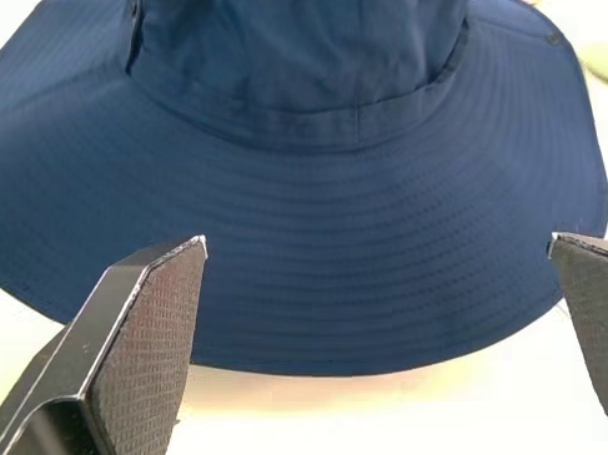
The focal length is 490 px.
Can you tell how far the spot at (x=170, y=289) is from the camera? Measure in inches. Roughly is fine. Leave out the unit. 3
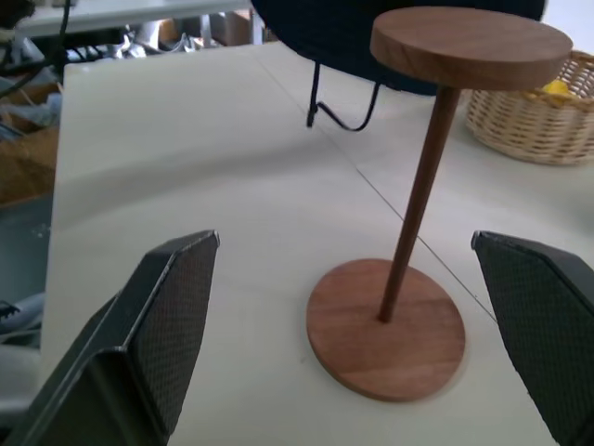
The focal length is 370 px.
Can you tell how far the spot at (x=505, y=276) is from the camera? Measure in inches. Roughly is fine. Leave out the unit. 3
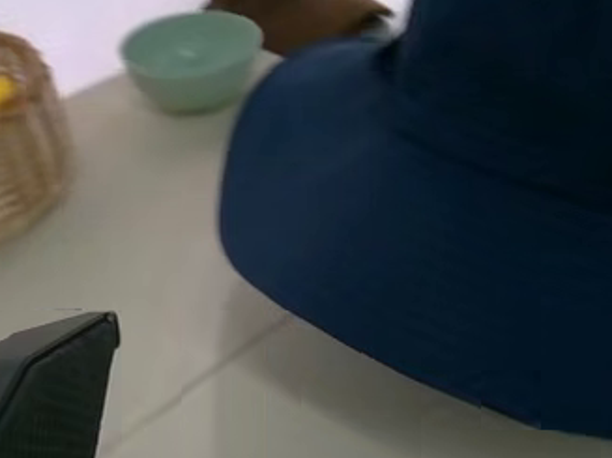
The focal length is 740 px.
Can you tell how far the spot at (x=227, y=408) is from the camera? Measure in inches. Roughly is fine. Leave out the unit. 16
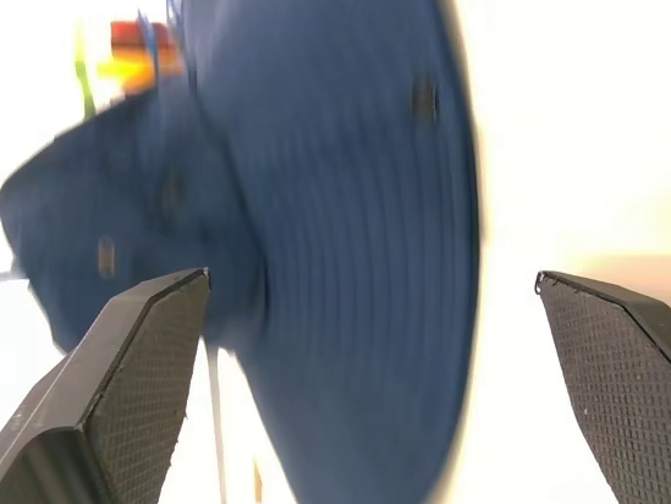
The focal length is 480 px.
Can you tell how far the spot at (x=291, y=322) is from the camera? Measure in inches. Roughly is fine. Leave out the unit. 10
